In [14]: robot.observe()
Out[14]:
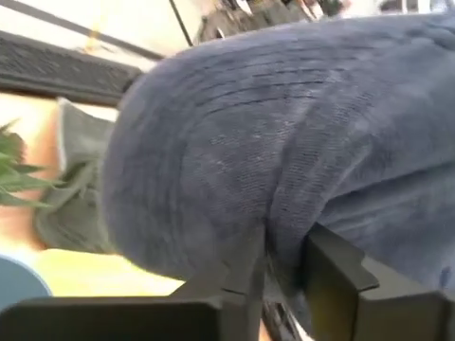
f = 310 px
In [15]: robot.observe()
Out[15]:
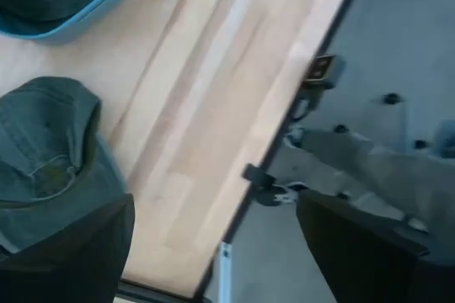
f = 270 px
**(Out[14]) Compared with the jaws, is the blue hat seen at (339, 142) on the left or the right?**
right

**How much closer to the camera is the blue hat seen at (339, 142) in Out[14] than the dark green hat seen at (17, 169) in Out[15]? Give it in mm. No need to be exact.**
233

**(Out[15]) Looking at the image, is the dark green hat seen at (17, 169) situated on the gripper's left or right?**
left

